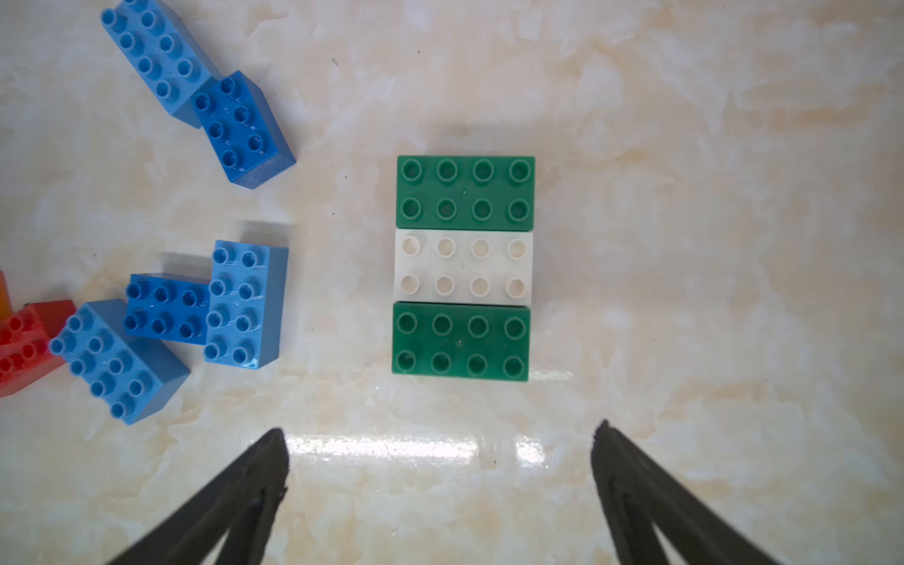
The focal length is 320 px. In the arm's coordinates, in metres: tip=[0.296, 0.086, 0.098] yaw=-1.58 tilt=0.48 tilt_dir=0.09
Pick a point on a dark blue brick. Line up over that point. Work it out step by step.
Dark blue brick: at (237, 118)
Going straight down, the gripper lands at: (452, 368)
Error right in the picture ~ -0.114 m
Error up in the picture ~ 0.128 m
Picture right, in the arm's axes = (cos(yaw), sin(yaw)) = (cos(-1.58), sin(-1.58)) = (-0.009, -1.000)
Picture up, in the arm's axes = (-sin(yaw), cos(yaw)) = (1.000, -0.009)
Move = error right * picture right + error up * picture up = -0.114 * (-0.009, -1.000) + 0.128 * (1.000, -0.009) = (0.129, 0.113) m
Goal = tip + move = (0.296, 0.086) + (0.129, 0.113) = (0.425, 0.199) m
Length of the move = sqrt(0.129**2 + 0.113**2) = 0.171 m
Lined up before moving (within 0.02 m)? 0.171 >= 0.02, so no
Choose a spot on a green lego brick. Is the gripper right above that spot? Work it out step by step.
Green lego brick: at (453, 193)
Going straight down, the gripper lands at: (452, 368)
Error right in the picture ~ 0.001 m
Error up in the picture ~ 0.086 m
Picture right, in the arm's axes = (cos(yaw), sin(yaw)) = (cos(-1.58), sin(-1.58)) = (-0.009, -1.000)
Picture up, in the arm's axes = (-sin(yaw), cos(yaw)) = (1.000, -0.009)
Move = error right * picture right + error up * picture up = 0.001 * (-0.009, -1.000) + 0.086 * (1.000, -0.009) = (0.086, -0.002) m
Goal = tip + move = (0.296, 0.086) + (0.086, -0.002) = (0.382, 0.084) m
Length of the move = sqrt(0.086**2 + (-0.002)**2) = 0.086 m
Lined up (within 0.02 m)? 0.086 >= 0.02, so no
